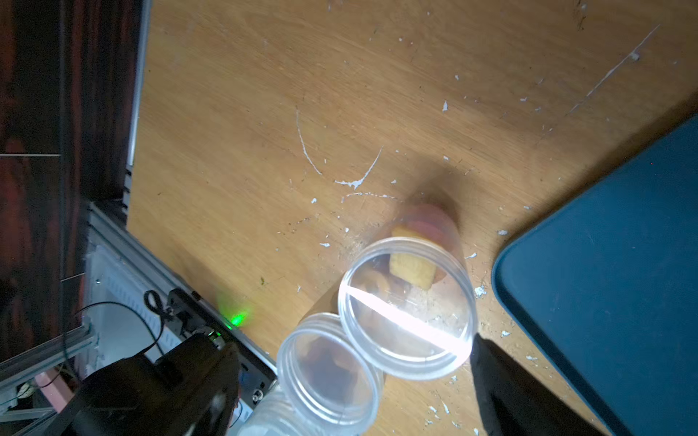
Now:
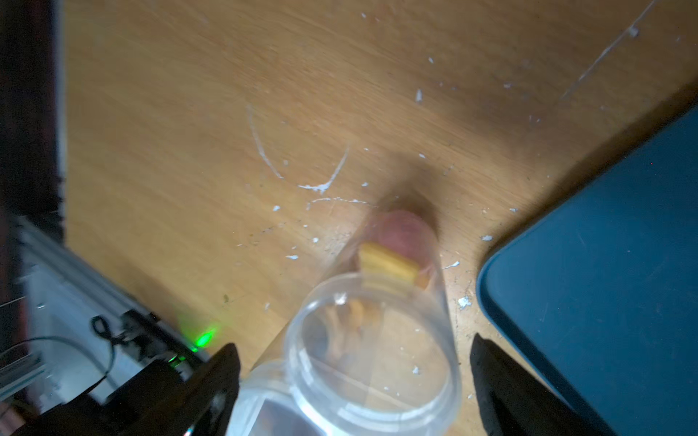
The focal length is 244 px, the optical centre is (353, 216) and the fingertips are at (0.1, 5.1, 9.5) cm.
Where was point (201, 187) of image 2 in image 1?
[249, 181]
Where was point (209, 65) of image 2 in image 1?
[266, 78]
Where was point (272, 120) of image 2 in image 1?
[316, 124]
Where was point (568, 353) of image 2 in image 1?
[577, 344]
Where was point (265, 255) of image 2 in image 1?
[301, 243]
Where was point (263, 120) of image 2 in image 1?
[308, 125]
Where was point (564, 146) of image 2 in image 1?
[574, 152]
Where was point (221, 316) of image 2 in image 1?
[257, 297]
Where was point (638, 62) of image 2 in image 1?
[640, 81]
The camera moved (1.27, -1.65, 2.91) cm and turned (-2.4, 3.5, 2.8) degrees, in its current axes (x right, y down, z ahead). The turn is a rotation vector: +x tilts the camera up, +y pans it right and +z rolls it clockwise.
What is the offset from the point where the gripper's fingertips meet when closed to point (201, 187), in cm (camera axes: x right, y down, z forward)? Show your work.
Match in image 1: (249, 181)
Lens distortion: small
Corrected for the turn = (249, 181) rotated by (2.4, -3.5, -2.8) degrees = (228, 175)
Disparity in x = 228 - 201 = 27 px
Pixels from centre = 228 - 353 = -125 px
Depth = (focal length * move right - pixels from centre * move ahead) / disparity = (244 * 1.27 - (-125) * 2.91) / 27 = (309.88 - (-363.75)) / 27 = 673.63 / 27 = 24.9 cm
Right of the camera ≈ -15.4 cm
Down from the camera ≈ -2.7 cm
Offset = (right, down, depth) - fingertips = (-15.4, -2.7, 24.9) - (0.1, 5.1, 9.5) = (-15.5, -7.8, 15.4) cm
Would the fingertips close on that exact spot? no
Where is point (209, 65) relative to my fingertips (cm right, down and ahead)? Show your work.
Match in image 1: (266, 78)
Lens distortion: small
Corrected for the turn = (266, 78) rotated by (2.4, -3.5, -2.8) degrees = (239, 65)
Disparity in x = 239 - 209 = 30 px
Pixels from centre = 239 - 353 = -114 px
Depth = (focal length * move right - pixels from centre * move ahead) / disparity = (244 * 1.27 - (-114) * 2.91) / 30 = (309.88 - (-331.74)) / 30 = 641.62 / 30 = 21.4 cm
Right of the camera ≈ -12.7 cm
Down from the camera ≈ -12.3 cm
Offset = (right, down, depth) - fingertips = (-12.7, -12.3, 21.4) - (0.1, 5.1, 9.5) = (-12.8, -17.4, 11.9) cm
Would the fingertips close on that exact spot? no
